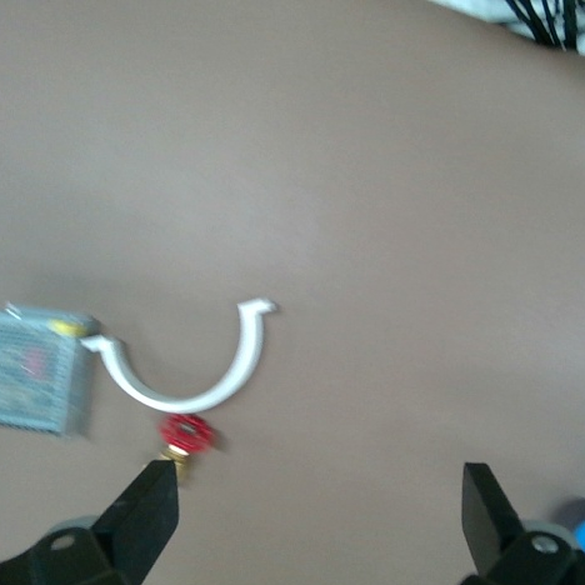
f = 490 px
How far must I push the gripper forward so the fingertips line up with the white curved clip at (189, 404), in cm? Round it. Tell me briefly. 33 cm from the fingertips.
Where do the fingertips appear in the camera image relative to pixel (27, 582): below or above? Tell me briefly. In the camera image, the fingertips are above pixel (27, 582).
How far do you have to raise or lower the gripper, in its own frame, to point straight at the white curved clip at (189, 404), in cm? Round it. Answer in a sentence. It's 7 cm down in the gripper's frame.
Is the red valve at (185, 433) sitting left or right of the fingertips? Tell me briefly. Left, I think.
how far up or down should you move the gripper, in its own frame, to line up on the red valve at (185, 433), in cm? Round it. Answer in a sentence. It's 9 cm down.
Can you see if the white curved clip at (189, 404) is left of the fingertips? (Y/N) Y
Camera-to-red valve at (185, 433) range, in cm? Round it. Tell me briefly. Somewhere near 48 cm.
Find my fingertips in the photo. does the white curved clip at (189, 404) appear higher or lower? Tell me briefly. The white curved clip at (189, 404) is higher in the photo.
